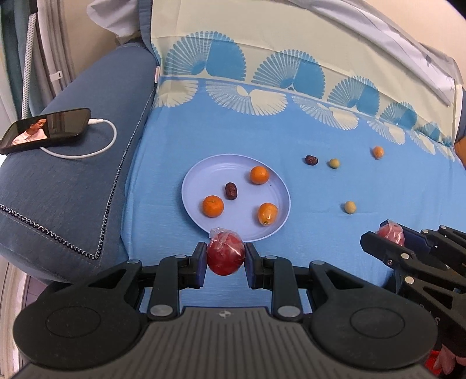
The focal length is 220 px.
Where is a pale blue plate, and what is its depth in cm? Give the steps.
Location: (206, 179)
Edges: (182, 183), (289, 210)
Span in the image = √((289 - 182)² + (210 - 183)²) = 110 px
Physical span ≈ 20.0 cm
Distance = focal length · physical span / span in the image = 220 · 20.0 / 110 = 40.0 cm
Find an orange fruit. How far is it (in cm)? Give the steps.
Location: (212, 204)
Edges: (213, 195), (213, 217)
Span in the image = 217 - 195 = 22 px
Physical span ≈ 3.7 cm
Distance = focal length · physical span / span in the image = 220 · 3.7 / 22 = 37.0 cm
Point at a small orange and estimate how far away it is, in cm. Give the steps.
Location: (259, 174)
Edges: (250, 175), (269, 175)
Span in the image = 269 - 250 = 19 px
Physical span ≈ 3.8 cm
Distance = focal length · physical span / span in the image = 220 · 3.8 / 19 = 44.0 cm
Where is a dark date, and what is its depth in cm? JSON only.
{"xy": [230, 188], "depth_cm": 39.6}
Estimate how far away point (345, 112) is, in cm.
70.6
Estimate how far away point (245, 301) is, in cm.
29.9
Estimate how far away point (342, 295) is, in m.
0.063
